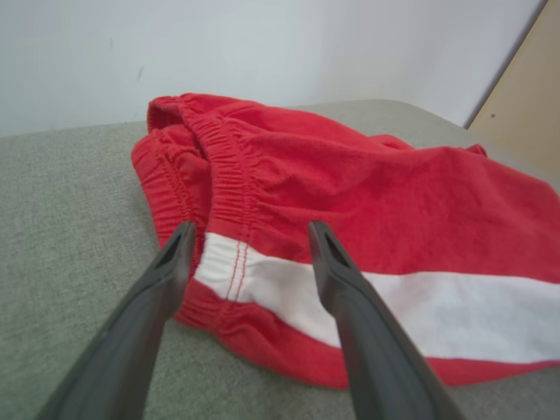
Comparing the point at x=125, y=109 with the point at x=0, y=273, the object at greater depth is the point at x=125, y=109.
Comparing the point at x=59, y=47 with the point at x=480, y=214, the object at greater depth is the point at x=59, y=47.
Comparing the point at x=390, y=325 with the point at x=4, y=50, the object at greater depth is the point at x=4, y=50.
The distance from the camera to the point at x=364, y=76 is 64 cm.
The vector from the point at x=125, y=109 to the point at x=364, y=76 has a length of 50 cm.
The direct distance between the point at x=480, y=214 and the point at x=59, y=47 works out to 42 cm.
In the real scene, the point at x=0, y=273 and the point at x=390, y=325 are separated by 14 cm, point to point.
